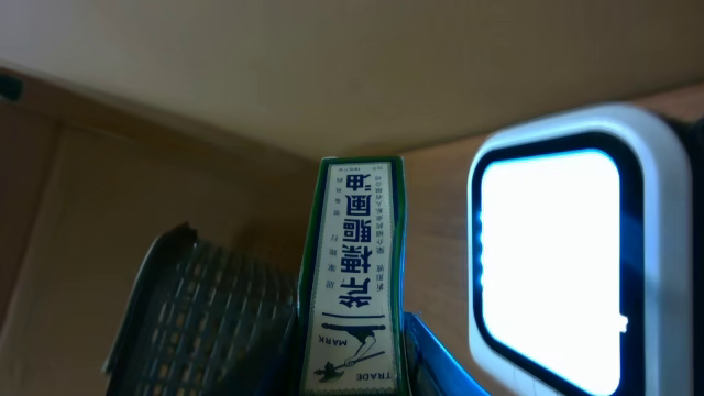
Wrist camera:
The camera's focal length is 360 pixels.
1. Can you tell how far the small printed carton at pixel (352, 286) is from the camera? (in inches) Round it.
The camera is 3 in from the small printed carton at pixel (352, 286).
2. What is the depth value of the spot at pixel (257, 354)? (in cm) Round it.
Maybe 7 cm.
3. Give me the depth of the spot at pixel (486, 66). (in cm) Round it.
22 cm.
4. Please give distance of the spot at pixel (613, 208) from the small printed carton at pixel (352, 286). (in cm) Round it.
It's about 7 cm.
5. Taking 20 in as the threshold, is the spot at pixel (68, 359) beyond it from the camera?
Yes
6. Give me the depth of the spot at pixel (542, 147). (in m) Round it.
The spot at pixel (542, 147) sits about 0.12 m away.
